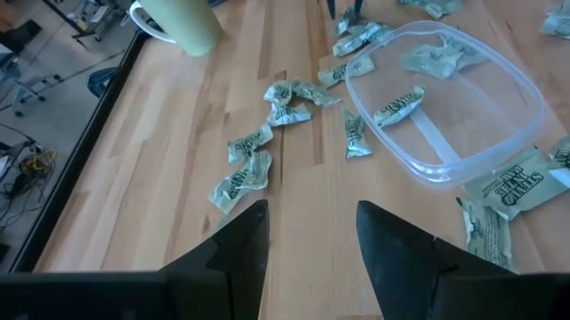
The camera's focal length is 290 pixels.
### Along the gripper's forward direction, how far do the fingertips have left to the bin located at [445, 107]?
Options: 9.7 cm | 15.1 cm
15.1 cm

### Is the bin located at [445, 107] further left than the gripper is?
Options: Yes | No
No

